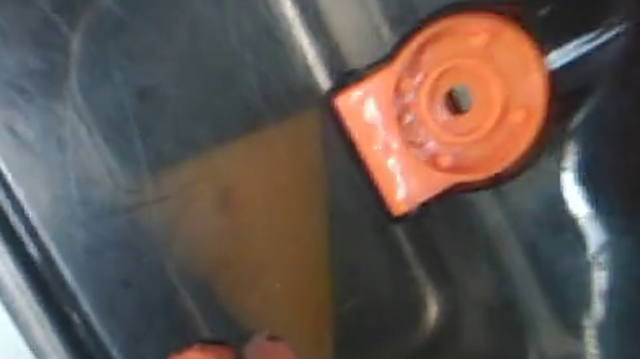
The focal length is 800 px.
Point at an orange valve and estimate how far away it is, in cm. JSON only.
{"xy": [449, 115], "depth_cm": 16.5}
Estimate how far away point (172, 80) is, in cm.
21.8
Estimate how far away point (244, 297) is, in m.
0.221
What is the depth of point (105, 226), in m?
0.221
